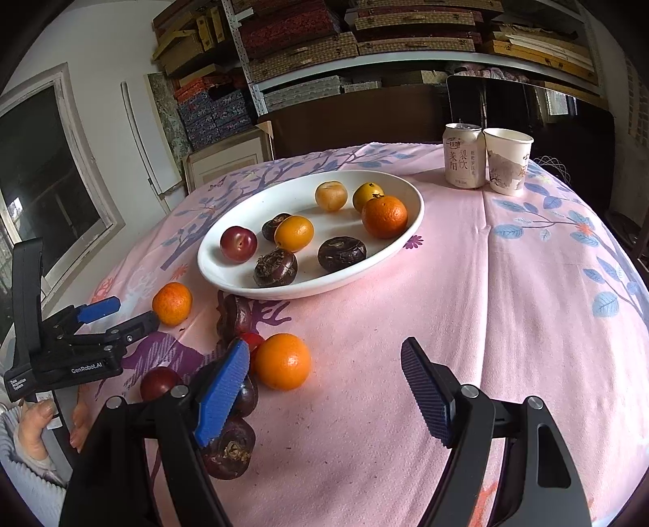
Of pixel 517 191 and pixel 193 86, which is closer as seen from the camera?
pixel 517 191

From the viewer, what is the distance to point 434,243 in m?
0.232

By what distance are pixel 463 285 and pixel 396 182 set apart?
16.7 centimetres

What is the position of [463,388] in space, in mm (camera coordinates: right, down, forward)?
(46, 38, 70)

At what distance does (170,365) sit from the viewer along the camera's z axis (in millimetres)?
191

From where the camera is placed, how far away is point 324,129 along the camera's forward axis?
1.044 meters

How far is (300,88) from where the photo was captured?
97.6cm

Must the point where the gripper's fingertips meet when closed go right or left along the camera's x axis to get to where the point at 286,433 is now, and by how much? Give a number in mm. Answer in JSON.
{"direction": "left", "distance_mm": 26}

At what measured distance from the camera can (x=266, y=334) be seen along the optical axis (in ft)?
0.653

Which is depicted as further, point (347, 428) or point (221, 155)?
point (221, 155)

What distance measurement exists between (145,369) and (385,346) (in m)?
0.232

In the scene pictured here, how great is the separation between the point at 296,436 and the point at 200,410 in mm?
89

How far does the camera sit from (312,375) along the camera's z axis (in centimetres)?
16.2

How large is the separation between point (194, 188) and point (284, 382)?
61.69 inches

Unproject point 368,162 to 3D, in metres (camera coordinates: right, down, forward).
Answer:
(0.080, -0.221, 0.443)

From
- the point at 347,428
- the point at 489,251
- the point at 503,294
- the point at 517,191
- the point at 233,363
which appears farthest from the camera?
the point at 517,191

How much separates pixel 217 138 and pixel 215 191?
3.368 feet

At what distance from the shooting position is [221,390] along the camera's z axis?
7.9 cm

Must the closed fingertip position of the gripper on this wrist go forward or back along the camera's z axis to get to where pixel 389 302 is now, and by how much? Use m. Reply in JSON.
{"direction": "forward", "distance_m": 0.065}

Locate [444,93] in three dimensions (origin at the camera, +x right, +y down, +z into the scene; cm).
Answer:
(50.7, -78.7, 76.6)

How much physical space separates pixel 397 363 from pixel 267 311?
0.395 ft

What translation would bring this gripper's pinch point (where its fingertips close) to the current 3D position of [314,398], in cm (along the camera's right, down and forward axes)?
(-0.9, 4.3, 1.9)

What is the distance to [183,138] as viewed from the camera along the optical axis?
1285 mm

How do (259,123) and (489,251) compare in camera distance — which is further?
(259,123)

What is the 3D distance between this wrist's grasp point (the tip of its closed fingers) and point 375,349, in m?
0.051

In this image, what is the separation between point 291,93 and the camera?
1.004 meters

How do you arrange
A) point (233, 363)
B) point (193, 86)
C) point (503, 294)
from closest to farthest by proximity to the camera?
1. point (233, 363)
2. point (503, 294)
3. point (193, 86)
